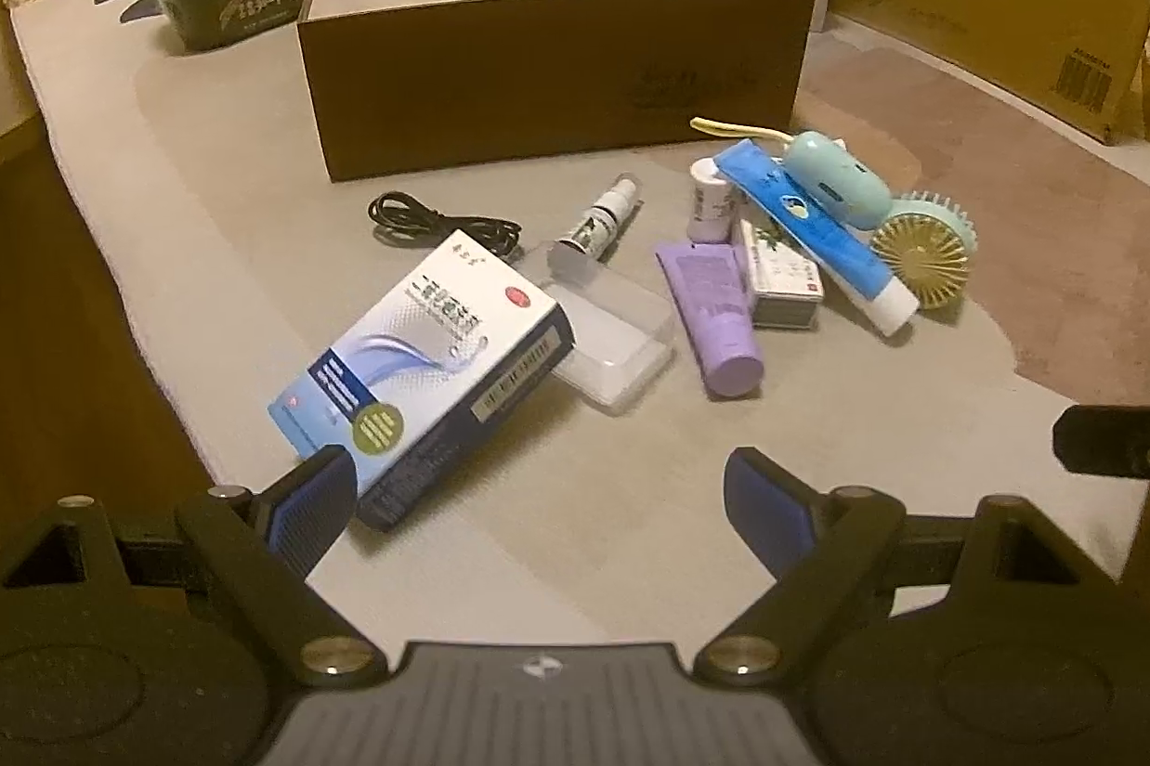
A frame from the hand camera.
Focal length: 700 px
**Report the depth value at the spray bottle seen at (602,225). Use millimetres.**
390mm

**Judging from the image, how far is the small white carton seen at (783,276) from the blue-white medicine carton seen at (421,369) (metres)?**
0.196m

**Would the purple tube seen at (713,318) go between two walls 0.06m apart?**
yep

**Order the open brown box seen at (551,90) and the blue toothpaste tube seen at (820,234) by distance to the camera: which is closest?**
the blue toothpaste tube

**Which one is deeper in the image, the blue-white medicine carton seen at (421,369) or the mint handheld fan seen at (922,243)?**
the mint handheld fan

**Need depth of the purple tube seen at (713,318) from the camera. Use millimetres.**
334mm

